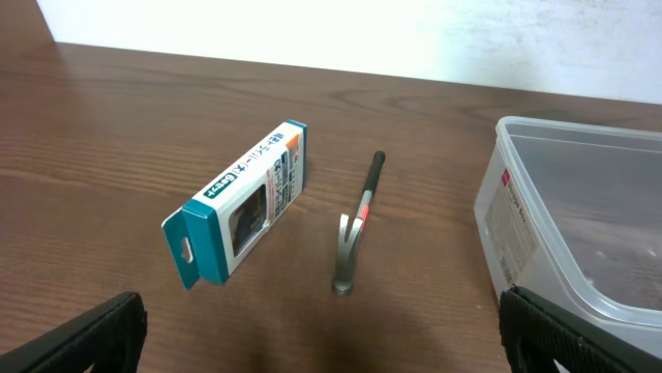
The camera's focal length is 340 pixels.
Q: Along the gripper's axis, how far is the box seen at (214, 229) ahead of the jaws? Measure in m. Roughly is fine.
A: 0.12 metres.
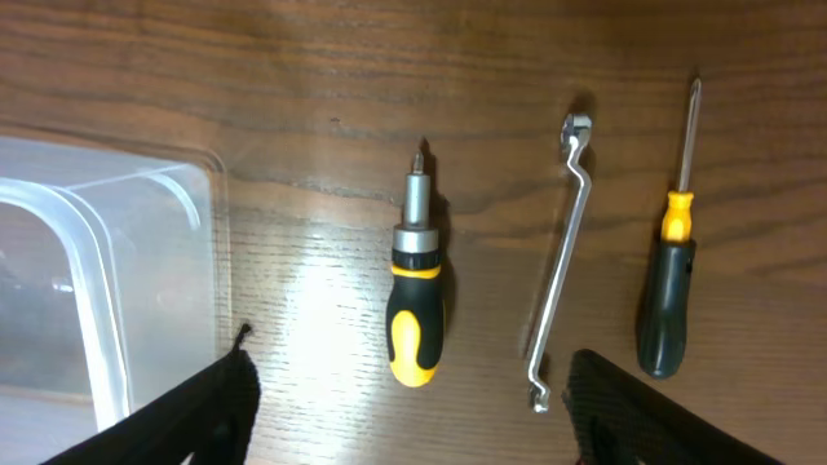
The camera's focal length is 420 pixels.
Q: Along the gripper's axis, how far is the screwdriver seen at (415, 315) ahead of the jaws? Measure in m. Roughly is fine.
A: 0.10 metres.
